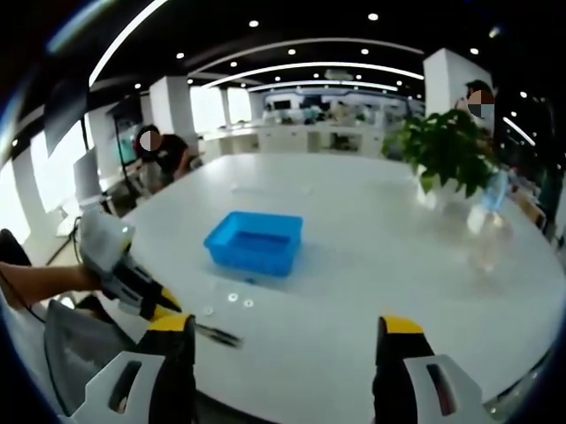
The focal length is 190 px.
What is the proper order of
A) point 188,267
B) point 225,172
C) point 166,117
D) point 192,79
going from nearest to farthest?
point 188,267 → point 225,172 → point 166,117 → point 192,79

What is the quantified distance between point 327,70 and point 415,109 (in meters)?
2.59

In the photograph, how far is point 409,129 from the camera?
45.6cm

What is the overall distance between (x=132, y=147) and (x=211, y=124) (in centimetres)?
340.2

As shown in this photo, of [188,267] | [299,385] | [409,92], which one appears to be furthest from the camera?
[409,92]

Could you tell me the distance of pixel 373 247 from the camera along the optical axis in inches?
14.49

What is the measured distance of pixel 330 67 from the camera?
11.221 ft

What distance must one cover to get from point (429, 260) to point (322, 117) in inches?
187.22

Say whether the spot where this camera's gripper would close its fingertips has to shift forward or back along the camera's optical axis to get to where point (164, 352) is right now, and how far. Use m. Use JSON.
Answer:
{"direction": "back", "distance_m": 0.066}

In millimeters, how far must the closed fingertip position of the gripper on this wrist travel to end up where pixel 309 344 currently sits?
140

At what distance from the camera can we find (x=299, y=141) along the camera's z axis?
2416 mm

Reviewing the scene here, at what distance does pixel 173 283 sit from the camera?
0.32m

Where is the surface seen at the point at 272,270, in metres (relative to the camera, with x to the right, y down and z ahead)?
(-0.021, 0.080, 0.324)

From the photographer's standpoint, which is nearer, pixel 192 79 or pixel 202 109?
pixel 192 79

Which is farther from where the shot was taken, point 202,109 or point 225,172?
point 202,109

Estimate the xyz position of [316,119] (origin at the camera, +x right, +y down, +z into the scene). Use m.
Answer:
(0.793, -2.676, 4.187)

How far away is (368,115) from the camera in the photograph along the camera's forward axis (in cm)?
384.6

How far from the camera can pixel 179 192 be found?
2.409ft

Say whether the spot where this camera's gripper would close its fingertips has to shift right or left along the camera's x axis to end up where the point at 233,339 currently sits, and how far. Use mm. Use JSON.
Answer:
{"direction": "left", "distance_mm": 77}

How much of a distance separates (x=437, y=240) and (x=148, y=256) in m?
0.73

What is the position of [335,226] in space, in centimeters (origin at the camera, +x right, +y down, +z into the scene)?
(12.2, 0.4, 44.2)

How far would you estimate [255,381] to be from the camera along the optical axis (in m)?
0.17

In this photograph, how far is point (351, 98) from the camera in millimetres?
3927

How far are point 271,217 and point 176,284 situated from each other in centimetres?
24.2

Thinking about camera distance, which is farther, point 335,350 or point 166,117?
point 166,117

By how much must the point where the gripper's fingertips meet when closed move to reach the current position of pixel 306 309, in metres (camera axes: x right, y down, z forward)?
(0.029, 0.068, 0.141)

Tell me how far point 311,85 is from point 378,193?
16.333 feet
